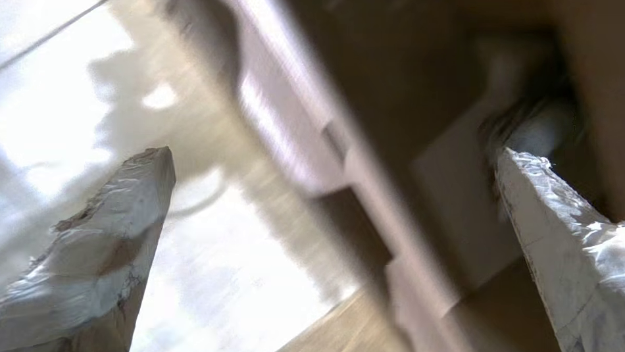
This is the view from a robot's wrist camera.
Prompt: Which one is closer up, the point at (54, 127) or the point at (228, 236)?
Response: point at (54, 127)

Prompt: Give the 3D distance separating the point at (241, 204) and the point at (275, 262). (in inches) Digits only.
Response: 4.3

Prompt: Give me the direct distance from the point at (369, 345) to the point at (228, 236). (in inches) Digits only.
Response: 10.3

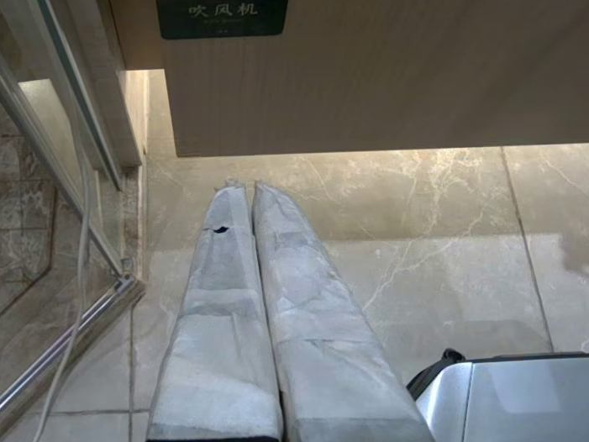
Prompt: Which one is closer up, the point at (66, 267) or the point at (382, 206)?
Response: point at (66, 267)

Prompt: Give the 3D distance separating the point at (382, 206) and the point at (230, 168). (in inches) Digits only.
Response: 9.5

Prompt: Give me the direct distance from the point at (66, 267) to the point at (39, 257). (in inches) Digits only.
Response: 1.7

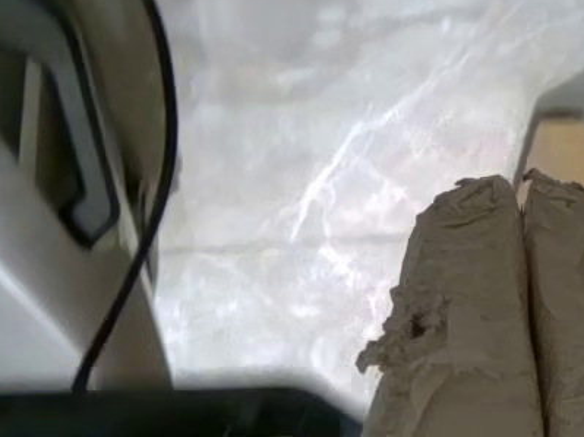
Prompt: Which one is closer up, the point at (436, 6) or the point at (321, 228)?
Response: point at (436, 6)

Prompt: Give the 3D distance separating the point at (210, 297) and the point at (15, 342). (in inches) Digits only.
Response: 16.8

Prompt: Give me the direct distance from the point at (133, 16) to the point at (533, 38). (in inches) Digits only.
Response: 11.5

